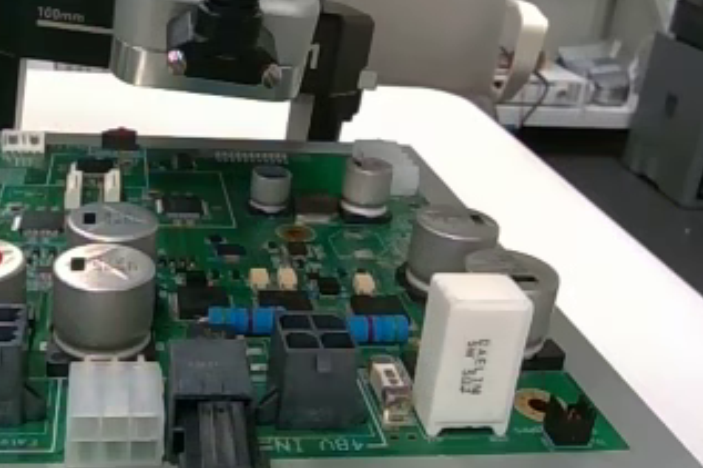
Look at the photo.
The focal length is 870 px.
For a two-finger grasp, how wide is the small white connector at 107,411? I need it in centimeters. 1.4 cm or so.
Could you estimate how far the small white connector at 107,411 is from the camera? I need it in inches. It's 5.0 in away.
